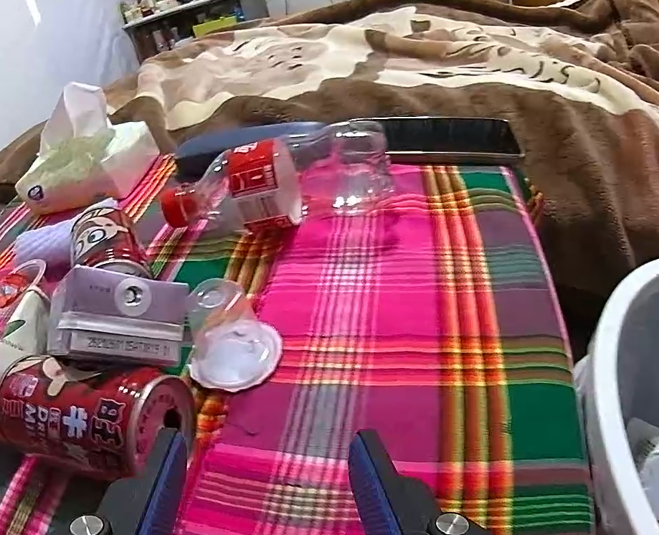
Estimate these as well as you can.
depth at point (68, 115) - 0.37m
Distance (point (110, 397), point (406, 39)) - 1.00m
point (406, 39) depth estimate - 0.92m
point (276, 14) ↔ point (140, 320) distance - 2.64m
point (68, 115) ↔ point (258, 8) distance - 2.26m
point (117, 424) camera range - 0.13m
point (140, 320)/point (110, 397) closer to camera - point (110, 397)
